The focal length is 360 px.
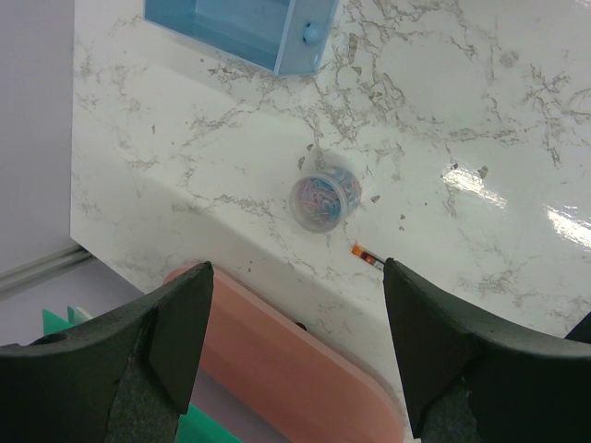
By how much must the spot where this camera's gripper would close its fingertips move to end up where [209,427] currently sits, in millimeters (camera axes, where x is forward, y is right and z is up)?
(144, -73, -149)

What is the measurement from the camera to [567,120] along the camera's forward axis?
284 mm

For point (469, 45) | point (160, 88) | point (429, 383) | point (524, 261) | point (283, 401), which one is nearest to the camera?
point (429, 383)

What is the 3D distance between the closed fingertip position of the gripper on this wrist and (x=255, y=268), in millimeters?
343

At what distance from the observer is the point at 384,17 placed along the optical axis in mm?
322

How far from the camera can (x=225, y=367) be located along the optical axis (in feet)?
1.76

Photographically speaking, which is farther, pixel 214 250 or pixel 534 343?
pixel 214 250

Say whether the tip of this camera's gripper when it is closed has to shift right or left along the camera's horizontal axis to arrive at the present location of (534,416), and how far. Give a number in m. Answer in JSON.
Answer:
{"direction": "right", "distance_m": 0.039}

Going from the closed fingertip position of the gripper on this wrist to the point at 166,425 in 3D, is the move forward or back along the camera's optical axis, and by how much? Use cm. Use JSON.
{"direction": "back", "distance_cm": 5.1}

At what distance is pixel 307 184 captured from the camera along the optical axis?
35.2 centimetres

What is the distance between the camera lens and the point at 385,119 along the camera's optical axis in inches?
13.71

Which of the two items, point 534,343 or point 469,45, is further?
point 469,45

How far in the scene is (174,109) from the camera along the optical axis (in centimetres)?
46.5

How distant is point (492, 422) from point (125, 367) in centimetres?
7.4

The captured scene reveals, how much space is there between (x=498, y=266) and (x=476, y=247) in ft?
0.09

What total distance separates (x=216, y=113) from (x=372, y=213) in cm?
22.2

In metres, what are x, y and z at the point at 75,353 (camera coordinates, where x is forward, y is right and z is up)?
(0.060, -0.038, -0.022)

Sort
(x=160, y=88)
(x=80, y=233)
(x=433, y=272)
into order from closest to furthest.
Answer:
(x=433, y=272), (x=160, y=88), (x=80, y=233)

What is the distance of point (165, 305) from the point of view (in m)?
0.10

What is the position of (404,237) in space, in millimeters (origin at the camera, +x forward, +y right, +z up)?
(376, 107, -15)

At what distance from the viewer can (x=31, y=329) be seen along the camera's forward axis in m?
0.57

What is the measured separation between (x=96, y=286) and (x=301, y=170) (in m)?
0.49

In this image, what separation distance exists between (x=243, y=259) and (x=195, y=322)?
368 millimetres

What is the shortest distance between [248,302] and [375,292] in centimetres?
16.5

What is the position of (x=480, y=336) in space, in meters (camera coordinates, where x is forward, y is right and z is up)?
(0.074, 0.037, -0.023)

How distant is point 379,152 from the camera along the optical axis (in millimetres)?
361

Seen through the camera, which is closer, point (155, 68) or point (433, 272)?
point (433, 272)
